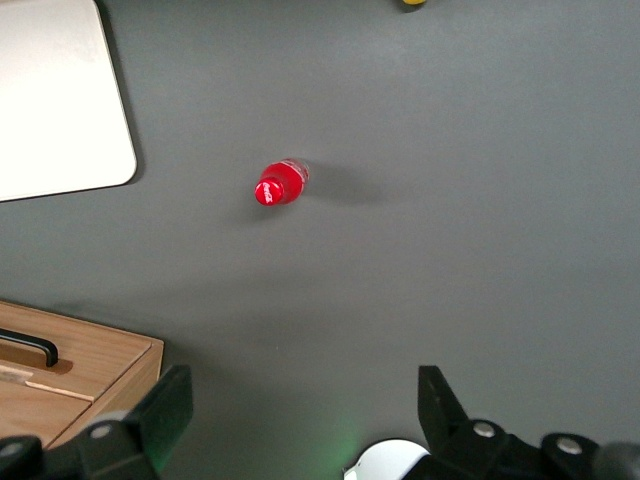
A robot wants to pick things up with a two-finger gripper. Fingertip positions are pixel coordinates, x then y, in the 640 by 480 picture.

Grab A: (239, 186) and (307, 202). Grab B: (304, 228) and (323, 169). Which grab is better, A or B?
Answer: A

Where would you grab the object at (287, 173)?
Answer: [[263, 166], [293, 206]]

